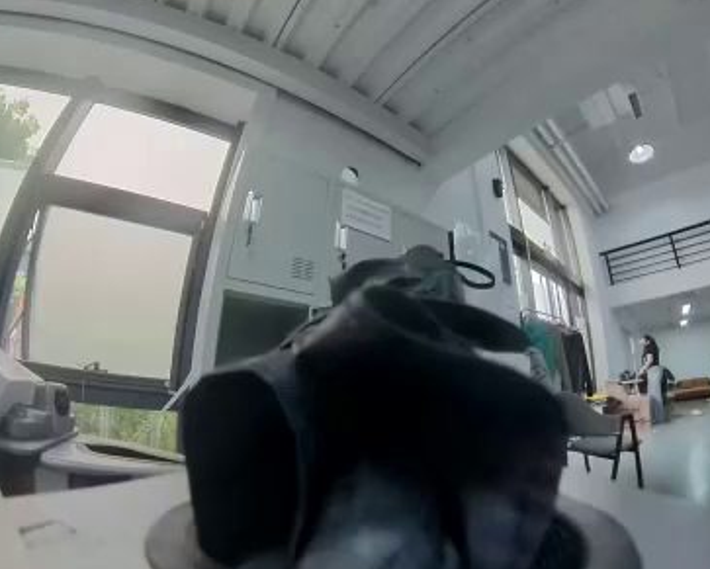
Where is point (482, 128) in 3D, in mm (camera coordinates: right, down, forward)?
(806, -1041, 1709)

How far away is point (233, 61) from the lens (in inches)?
54.01

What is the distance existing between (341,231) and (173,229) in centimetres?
95.9

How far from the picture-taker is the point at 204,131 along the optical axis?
1.595 metres

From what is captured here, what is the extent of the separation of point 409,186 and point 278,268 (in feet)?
4.759

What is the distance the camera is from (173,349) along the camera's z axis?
1.220m

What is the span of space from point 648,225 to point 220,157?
6637 mm

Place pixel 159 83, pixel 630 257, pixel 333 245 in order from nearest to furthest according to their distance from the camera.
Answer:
pixel 333 245, pixel 159 83, pixel 630 257

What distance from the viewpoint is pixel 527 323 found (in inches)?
84.94

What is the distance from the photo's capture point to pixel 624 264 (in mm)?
4306

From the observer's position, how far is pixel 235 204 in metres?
0.804

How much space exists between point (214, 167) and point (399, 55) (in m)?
1.268

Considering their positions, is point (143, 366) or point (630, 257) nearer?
point (143, 366)

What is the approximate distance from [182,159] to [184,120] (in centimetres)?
26.3

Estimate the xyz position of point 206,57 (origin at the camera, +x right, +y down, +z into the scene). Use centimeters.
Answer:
(-83.0, -123.0, 133.3)

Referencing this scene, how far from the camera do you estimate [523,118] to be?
4.841 ft

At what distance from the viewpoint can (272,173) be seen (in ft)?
2.940

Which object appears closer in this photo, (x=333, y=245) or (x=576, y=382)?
(x=333, y=245)

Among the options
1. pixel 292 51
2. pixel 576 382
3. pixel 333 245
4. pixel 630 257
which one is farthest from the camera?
pixel 630 257

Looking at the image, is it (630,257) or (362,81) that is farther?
(630,257)

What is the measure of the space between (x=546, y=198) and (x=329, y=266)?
5539 millimetres

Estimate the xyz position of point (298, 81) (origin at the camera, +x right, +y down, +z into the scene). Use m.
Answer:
(-0.344, -1.161, 1.523)

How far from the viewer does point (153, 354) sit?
118.4 centimetres
